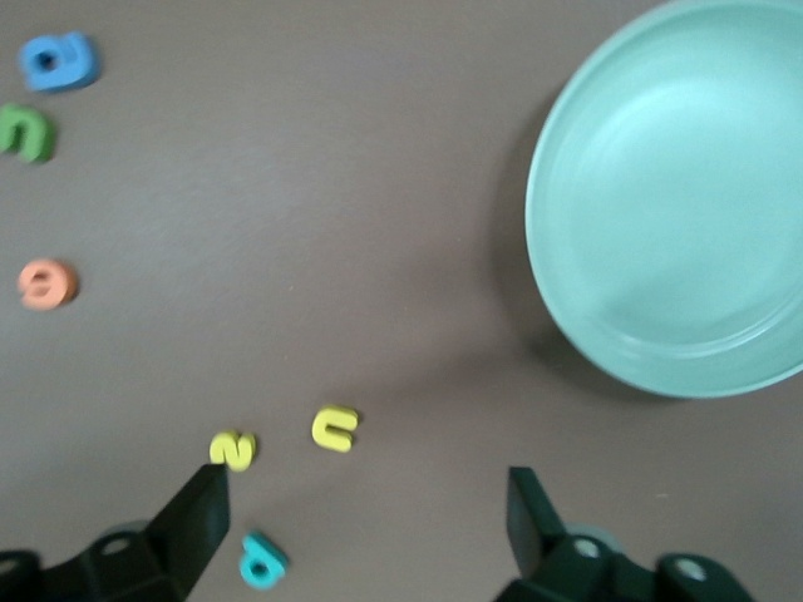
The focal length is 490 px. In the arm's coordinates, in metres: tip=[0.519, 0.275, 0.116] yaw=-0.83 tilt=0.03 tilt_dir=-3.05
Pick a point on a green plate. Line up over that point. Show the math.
Green plate: at (665, 187)
Spot straight below the gripper: (387, 376)
Error right in the image ≈ 0.152 m
Error up in the image ≈ 0.106 m
Image right, in the arm's axes = (cos(yaw), sin(yaw)) = (cos(-0.83), sin(-0.83)) = (0.675, -0.738)
Image up, in the arm's axes = (-sin(yaw), cos(yaw)) = (0.738, 0.675)
Move = error right × image right + error up × image up = 0.152 × (0.675, -0.738) + 0.106 × (0.738, 0.675) = (0.181, -0.041) m
Target = tip + move = (0.519, 0.275) + (0.181, -0.041) = (0.700, 0.234) m
Length of the move = √(0.181² + (-0.041)²) = 0.186 m
Lined up already (within 0.02 m)? 0.186 ≥ 0.02, so no
